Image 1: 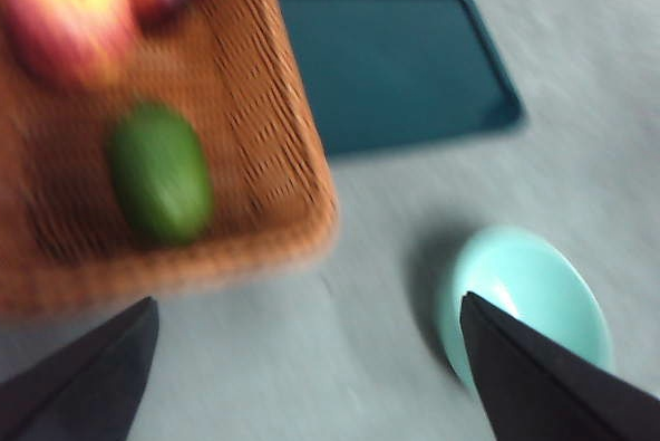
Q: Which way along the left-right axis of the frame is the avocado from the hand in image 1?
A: left
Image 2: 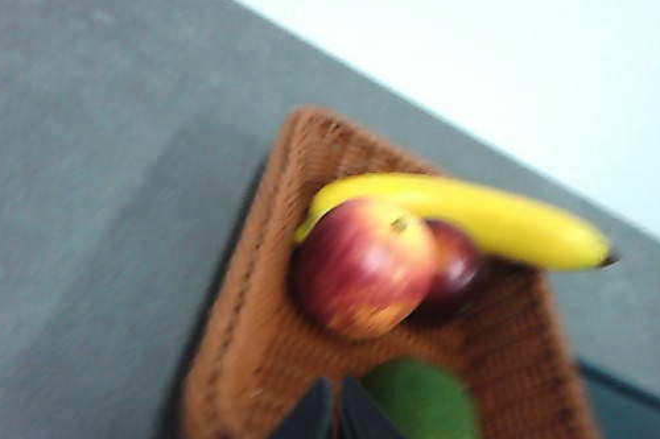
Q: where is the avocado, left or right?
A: right
